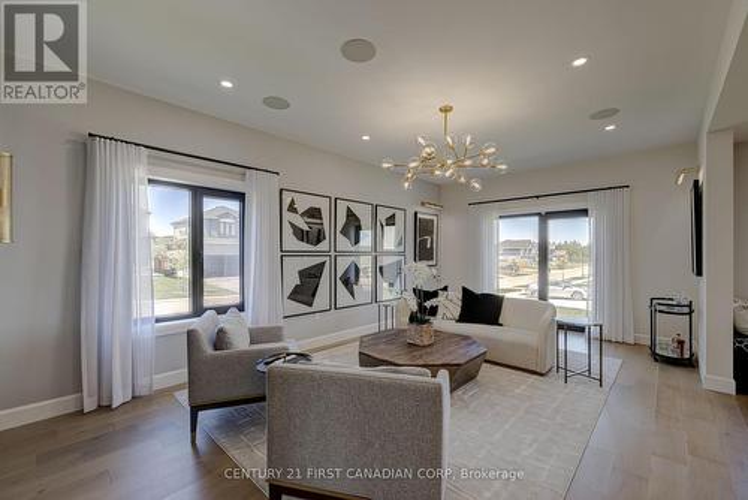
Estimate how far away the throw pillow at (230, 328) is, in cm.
258.6
